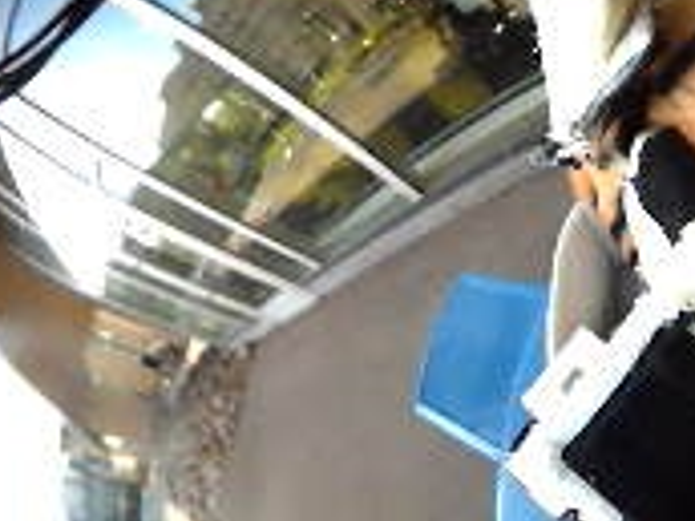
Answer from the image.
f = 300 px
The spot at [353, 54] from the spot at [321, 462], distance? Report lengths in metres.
2.36 metres
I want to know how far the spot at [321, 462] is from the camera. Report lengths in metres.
1.89 metres
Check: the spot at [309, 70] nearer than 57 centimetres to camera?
no
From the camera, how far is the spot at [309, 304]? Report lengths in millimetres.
3012 millimetres
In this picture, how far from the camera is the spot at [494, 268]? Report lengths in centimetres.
134 centimetres
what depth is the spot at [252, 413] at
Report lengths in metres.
3.33 metres
